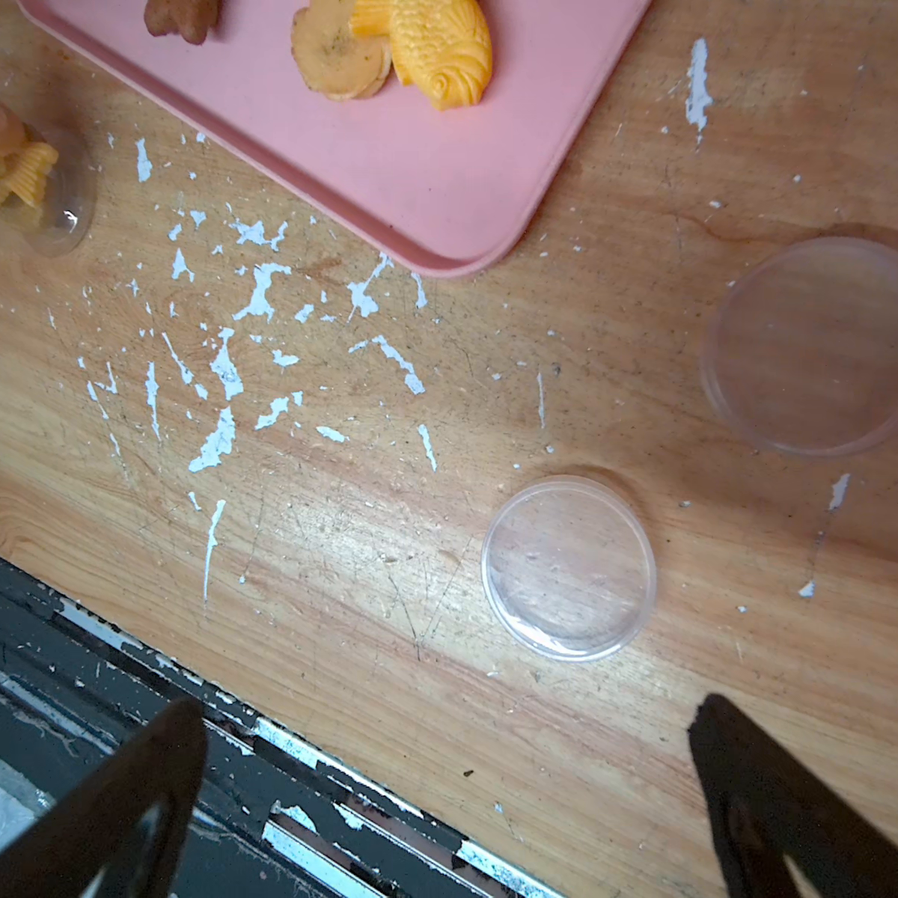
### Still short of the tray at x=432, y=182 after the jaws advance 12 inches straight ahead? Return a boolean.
false

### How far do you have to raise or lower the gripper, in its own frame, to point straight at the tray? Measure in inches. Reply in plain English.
The up/down offset of the tray from the tool axis, in the gripper's own frame, is 3.3 inches up.

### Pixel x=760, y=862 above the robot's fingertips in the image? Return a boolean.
False.

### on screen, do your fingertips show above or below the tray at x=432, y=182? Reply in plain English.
The fingertips appear below the tray at x=432, y=182 in the frame.

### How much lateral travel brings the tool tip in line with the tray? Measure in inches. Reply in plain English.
Centering the tool tip on the tray calls for a sideways translation of 0.4 inches to the left.

